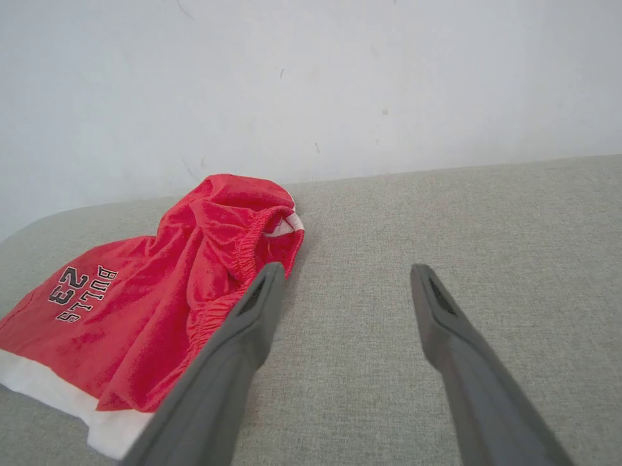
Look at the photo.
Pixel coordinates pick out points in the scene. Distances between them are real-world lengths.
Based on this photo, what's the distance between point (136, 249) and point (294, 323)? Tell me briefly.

Straight-line distance, point (136, 249) to point (294, 323): 8.0 inches.

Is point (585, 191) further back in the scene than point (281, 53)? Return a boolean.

False

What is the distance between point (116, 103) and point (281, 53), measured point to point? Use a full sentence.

The estimated distance from point (281, 53) to point (116, 103) is 12.7 inches.

